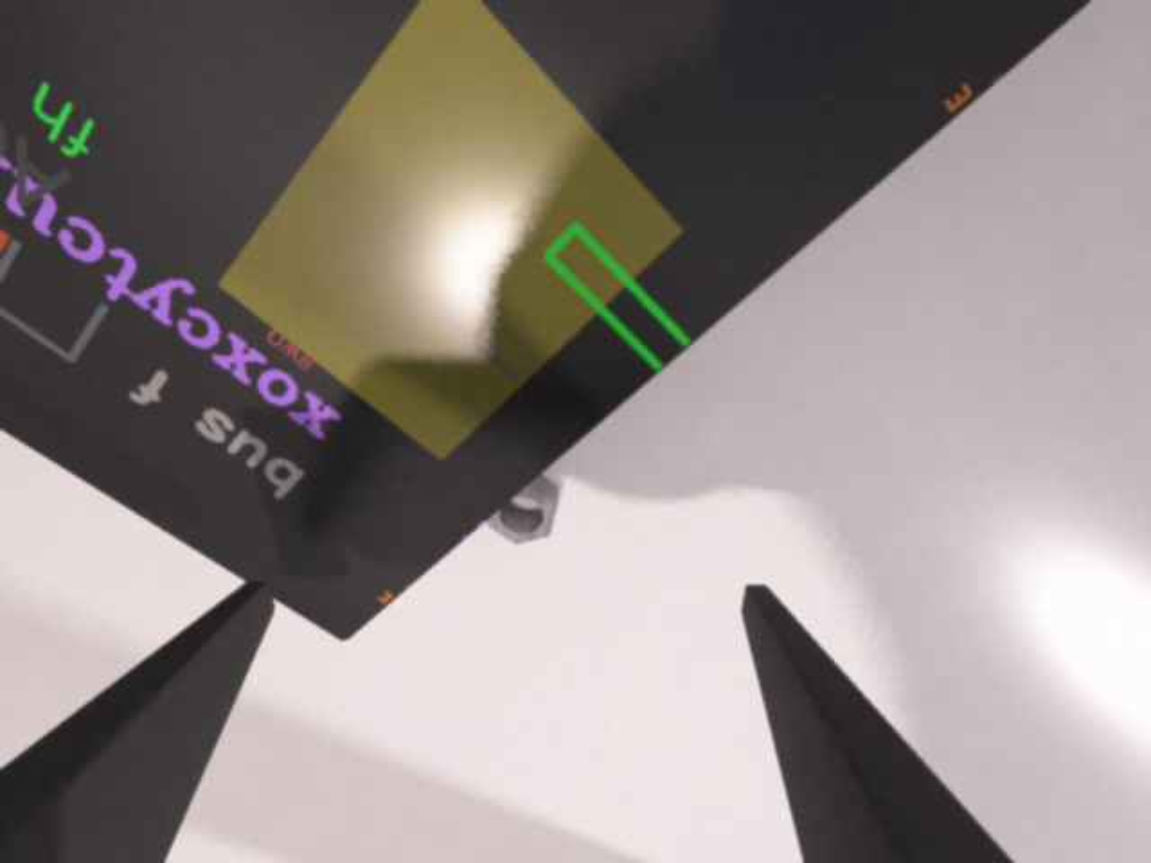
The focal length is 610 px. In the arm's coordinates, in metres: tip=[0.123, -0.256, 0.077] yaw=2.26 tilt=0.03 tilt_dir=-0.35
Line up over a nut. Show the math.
Nut: at (529, 522)
Going straight down, the gripper lands at: (526, 489)
Offset right in the picture ~ 0.002 m
Offset up in the picture ~ -0.007 m
Picture right, in the arm's axes = (cos(yaw), sin(yaw)) = (cos(2.26), sin(2.26)) = (-0.636, 0.772)
Picture up, in the arm's axes = (-sin(yaw), cos(yaw)) = (-0.772, -0.636)
Move = offset right * picture right + offset up * picture up = 0.002 * (-0.636, 0.772) + (-0.007) * (-0.772, -0.636) = (0.004, 0.006) m
Goal = tip + move = (0.123, -0.256) + (0.004, 0.006) = (0.127, -0.250) m
Distance to move = sqrt(0.004**2 + 0.006**2) = 0.007 m
Lined up to begin with (within 0.02 m)? 0.007 < 0.02, so yes
